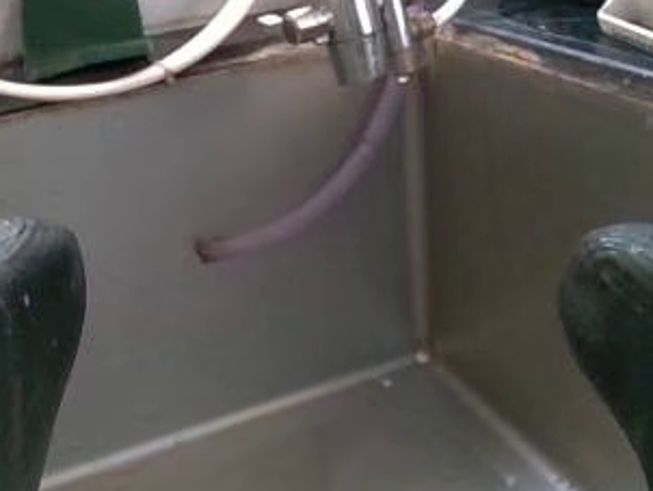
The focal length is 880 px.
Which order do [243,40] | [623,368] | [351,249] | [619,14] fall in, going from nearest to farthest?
1. [623,368]
2. [619,14]
3. [243,40]
4. [351,249]

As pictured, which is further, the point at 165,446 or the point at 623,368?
the point at 165,446

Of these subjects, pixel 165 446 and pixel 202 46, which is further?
pixel 165 446

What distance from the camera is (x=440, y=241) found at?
0.50 meters

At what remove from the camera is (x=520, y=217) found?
1.388 ft

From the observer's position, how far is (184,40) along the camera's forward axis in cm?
44.7

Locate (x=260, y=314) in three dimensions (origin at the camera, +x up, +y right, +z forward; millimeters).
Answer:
(-39, -38, 492)

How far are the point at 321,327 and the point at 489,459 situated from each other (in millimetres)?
118

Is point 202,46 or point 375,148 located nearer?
point 202,46

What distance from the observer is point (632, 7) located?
0.38 metres

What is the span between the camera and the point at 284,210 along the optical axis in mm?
474

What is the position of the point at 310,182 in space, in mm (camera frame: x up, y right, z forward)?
(35, -9, 473)

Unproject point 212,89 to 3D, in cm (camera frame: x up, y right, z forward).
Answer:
(7.9, -5.7, 43.0)

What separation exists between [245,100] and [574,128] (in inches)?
6.42

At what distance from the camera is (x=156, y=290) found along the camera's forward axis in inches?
18.05

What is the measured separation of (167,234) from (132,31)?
0.346 ft

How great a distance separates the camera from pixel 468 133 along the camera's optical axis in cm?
44.2

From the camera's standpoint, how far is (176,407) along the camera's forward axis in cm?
49.1

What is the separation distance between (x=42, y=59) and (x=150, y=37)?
63mm

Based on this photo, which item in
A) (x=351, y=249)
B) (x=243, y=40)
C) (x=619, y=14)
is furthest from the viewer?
(x=351, y=249)

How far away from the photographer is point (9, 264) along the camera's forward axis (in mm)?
80

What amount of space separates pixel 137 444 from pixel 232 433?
5.4 centimetres

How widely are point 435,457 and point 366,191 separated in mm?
150
